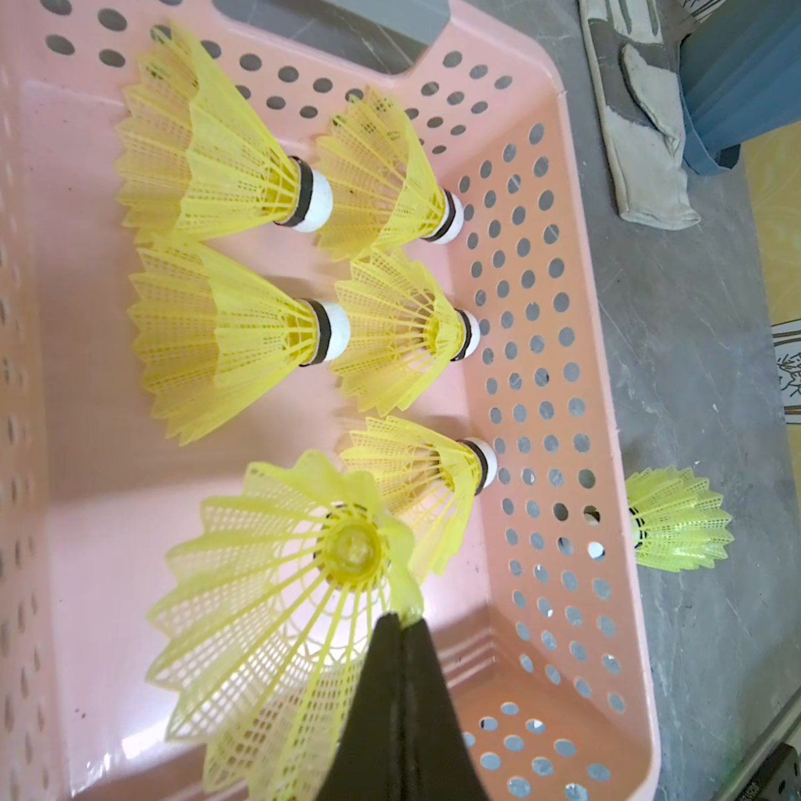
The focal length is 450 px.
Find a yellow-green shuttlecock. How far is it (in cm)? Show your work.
Pixel: (431, 471)
Edges: (341, 459), (468, 519)
Size in the image = sqrt((468 - 341)^2 + (519 - 459)^2) = 140 px
Actual size: about 6.2 cm
Distance from the camera = focal length * actual size / size in the image = 450 * 6.2 / 140 = 19.9 cm
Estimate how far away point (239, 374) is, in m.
0.142
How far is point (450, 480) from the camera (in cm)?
20.2
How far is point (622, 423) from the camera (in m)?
0.340
